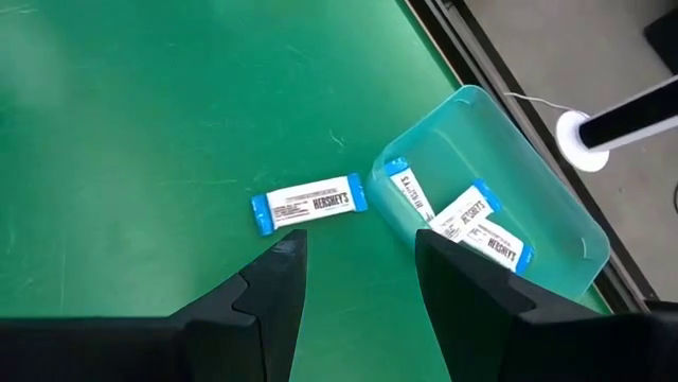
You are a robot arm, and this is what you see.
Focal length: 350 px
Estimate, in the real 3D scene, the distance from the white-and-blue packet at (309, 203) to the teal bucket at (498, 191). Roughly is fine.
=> 188 mm or so.
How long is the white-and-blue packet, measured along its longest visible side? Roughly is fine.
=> Somewhere around 92 mm.
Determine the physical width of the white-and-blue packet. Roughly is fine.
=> Around 30 mm, I'd say.
